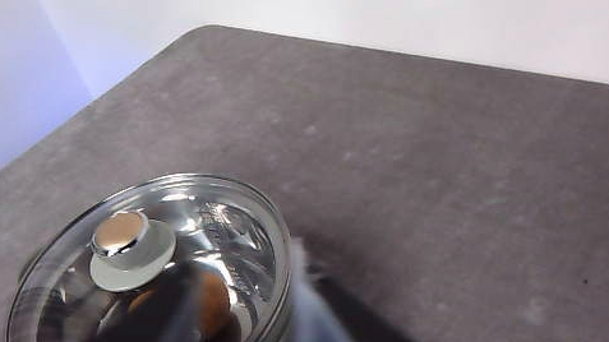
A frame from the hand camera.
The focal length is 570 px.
If the gripper were to line up with the lid at (224, 226), would it shift left or right? Reply in plain English. -> Left, judging by the image.
How far is the lid at (224, 226) in front of your fingers, counting only the direction they point, in millimeters? Reply in plain English. -> 365 mm in the pointing direction.
